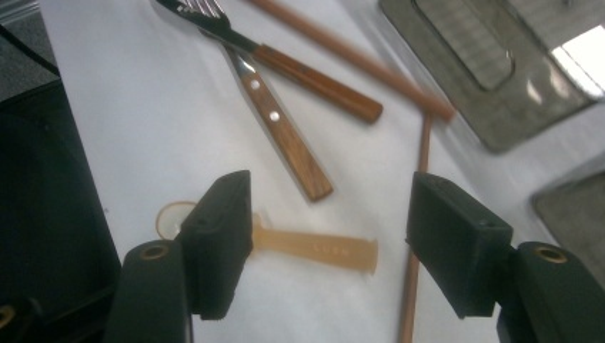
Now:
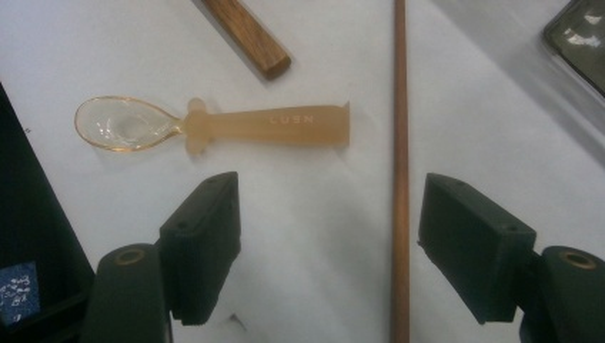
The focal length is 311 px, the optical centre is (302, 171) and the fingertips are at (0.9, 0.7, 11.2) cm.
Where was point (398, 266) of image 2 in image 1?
out of view
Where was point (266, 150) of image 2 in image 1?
[303, 262]
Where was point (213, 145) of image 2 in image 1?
[261, 252]
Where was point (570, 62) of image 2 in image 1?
[549, 228]
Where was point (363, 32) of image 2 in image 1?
[392, 171]
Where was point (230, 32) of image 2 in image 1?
[287, 158]
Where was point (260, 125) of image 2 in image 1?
[305, 248]
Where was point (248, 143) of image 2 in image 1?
[290, 254]
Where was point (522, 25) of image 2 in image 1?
[516, 188]
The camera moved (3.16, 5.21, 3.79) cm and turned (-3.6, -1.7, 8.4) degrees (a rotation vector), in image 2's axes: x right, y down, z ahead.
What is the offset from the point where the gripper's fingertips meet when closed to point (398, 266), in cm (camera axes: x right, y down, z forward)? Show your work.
Match in image 1: out of view, so can't triangulate
Depth by eye ≈ 13.6 cm
Right of the camera = (x - centre x) * depth / focal length = (398 - 302) * 13.6 / 311 = 4.2 cm
Down from the camera = (y - centre y) * depth / focal length = (266 - 171) * 13.6 / 311 = 4.2 cm
From the fingertips = (right, down, depth) - fingertips = (4.2, 4.2, 13.6) - (0.9, 0.7, 11.2) = (3.3, 3.5, 2.4) cm
Between the fingers? no
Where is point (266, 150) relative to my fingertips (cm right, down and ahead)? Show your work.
Match in image 1: (303, 262)
Lens distortion: small
Corrected for the turn = (303, 262) rotated by (3.6, 1.7, -8.4) degrees = (324, 240)
Shift in y = 240 - 150 = 90 px
Pixels from centre = 240 - 171 = 69 px
Depth = (focal length * move down - pixels from centre * move ahead) / shift = (311 * 5.21 - 69 * 3.79) / 90 = (1620.31 - 261.51) / 90 = 1358.8 / 90 = 15.1 cm
Right of the camera = (x - centre x) * depth / focal length = (266 - 302) * 15.1 / 311 = -1.7 cm
Down from the camera = (y - centre y) * depth / focal length = (150 - 171) * 15.1 / 311 = -1.0 cm
From the fingertips = (right, down, depth) - fingertips = (-1.7, -1.0, 15.1) - (0.9, 0.7, 11.2) = (-2.6, -1.7, 3.9) cm
Between the fingers? no
